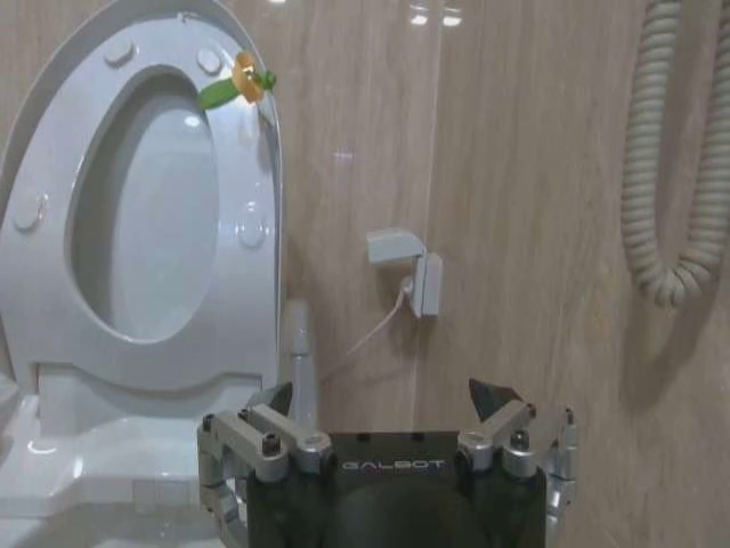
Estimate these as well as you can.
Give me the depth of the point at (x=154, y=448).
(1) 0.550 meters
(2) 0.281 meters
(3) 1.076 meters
1

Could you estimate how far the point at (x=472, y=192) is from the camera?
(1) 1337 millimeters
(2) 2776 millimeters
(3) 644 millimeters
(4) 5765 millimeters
3

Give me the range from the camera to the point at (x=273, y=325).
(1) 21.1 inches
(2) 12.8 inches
1

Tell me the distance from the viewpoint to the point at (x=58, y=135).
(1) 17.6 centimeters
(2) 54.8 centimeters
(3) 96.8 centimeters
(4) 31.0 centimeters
2

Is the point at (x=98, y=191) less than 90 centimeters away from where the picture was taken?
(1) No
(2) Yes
2

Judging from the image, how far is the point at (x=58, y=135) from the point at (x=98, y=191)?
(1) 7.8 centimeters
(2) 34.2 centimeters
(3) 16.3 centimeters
1

